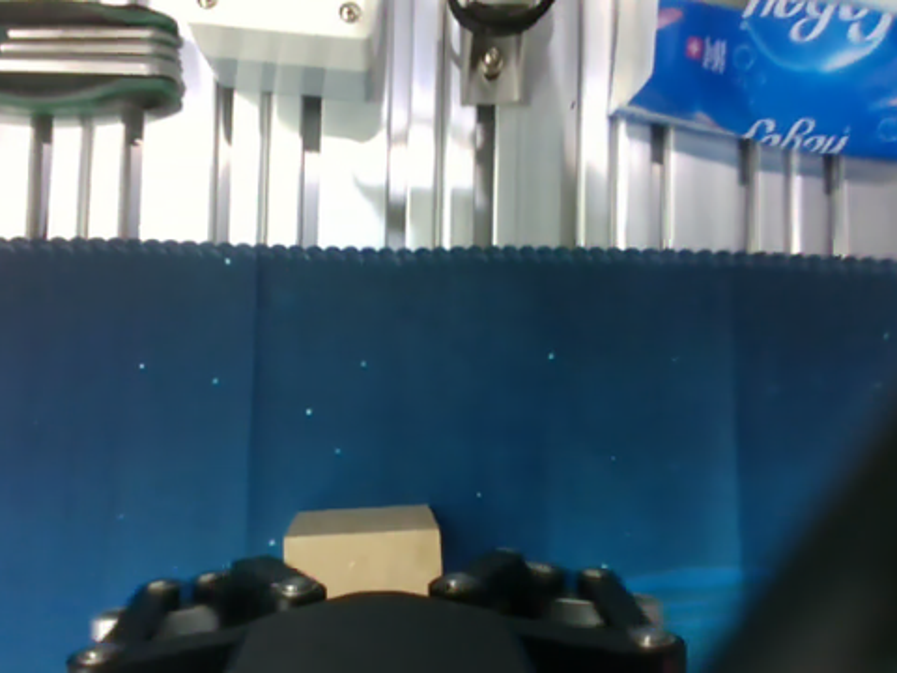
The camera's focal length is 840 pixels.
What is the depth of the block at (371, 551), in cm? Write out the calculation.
Physical size ≈ 5.8 cm
Edges: (284, 555), (439, 549)
Size in pixels = √((439 − 284)² + (555 − 549)²) = 155 px
Depth = focal length × physical size / size in pixels = 840 × 5.8 / 155 = 31.4 cm
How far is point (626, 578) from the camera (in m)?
0.38
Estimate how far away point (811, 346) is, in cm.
38.4
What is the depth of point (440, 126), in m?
0.39
